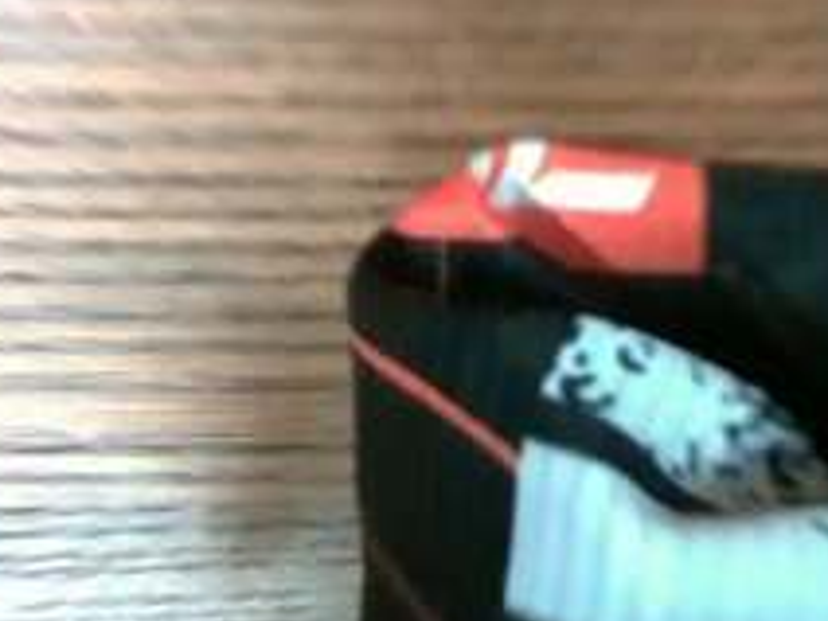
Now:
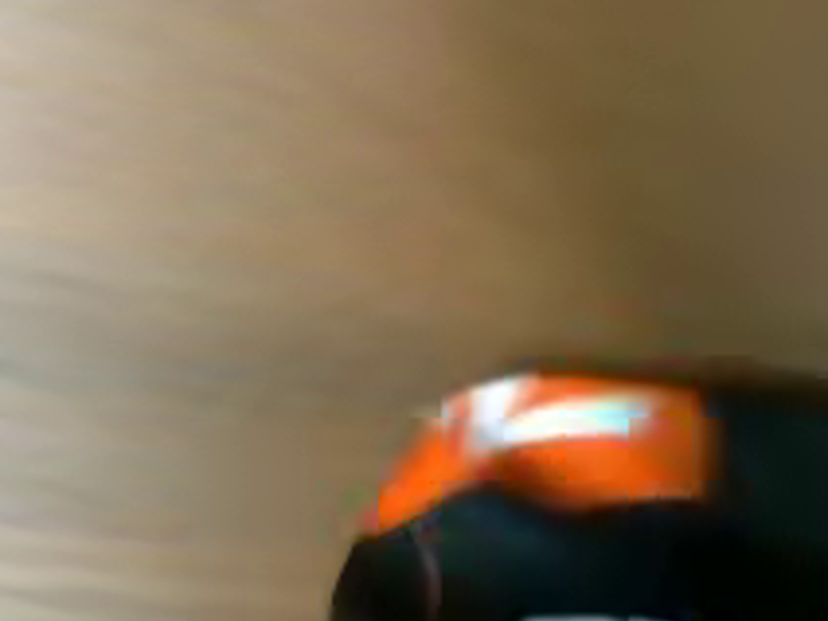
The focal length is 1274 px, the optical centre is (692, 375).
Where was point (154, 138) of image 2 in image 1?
out of view
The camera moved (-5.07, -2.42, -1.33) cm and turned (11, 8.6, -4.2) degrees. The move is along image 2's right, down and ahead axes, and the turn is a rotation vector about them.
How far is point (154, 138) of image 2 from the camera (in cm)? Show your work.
Same point in image 1: out of view, so can't triangulate
Depth ≈ 8.9 cm
